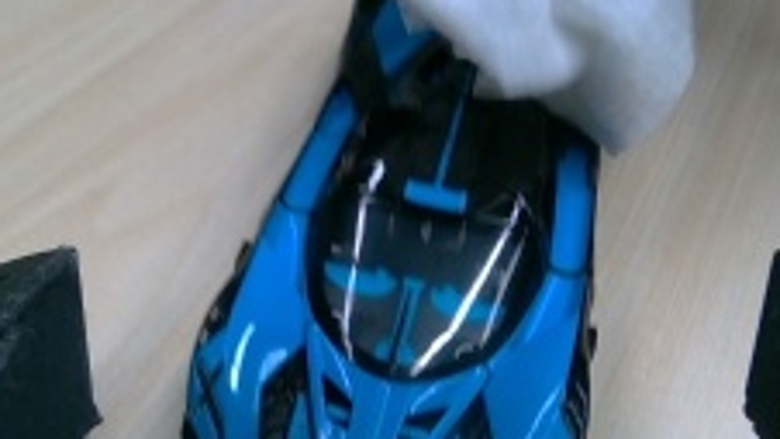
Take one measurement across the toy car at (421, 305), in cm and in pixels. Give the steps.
Actual size ≈ 6.6 cm
Edges: (240, 262), (592, 347)
Size in pixels = √((592 − 240)² + (347 − 262)²) = 362 px
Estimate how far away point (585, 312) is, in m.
0.136
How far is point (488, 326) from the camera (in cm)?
13.2
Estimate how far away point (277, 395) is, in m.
0.125
